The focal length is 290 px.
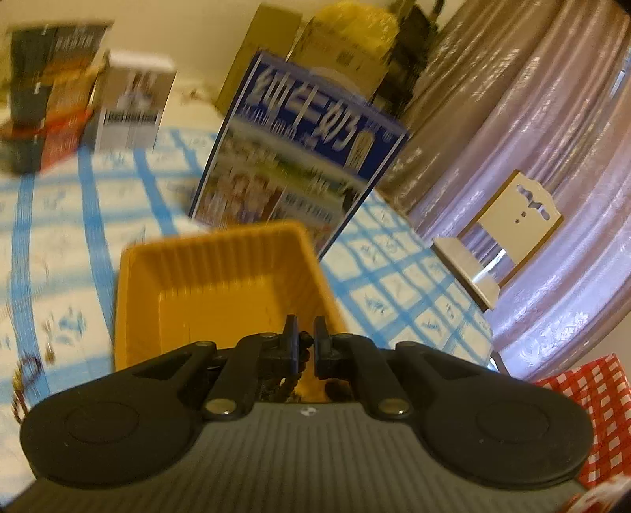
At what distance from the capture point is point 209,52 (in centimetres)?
91.3

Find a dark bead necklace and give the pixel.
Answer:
[290, 381]

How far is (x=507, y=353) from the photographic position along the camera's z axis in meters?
1.35

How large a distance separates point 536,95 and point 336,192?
1.54 m

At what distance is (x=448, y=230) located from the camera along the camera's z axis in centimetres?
153.3

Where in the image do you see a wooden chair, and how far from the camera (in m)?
(501, 237), 1.265 m

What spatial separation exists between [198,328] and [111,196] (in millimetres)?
264

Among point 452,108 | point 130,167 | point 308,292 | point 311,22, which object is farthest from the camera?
point 452,108

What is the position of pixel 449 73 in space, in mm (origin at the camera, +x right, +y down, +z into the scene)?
(867, -1070, 1403)

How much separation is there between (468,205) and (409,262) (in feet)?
3.29

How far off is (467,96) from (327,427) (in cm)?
184.3

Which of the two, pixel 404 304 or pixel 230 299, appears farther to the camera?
pixel 404 304

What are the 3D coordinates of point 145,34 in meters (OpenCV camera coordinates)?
(-0.569, -0.756, 0.706)

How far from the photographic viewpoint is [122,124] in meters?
0.43

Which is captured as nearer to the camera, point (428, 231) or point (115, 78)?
point (115, 78)

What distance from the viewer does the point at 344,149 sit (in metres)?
0.37

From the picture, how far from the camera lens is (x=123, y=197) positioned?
1.296ft

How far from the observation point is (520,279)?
4.143 feet

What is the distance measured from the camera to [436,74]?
1.47m
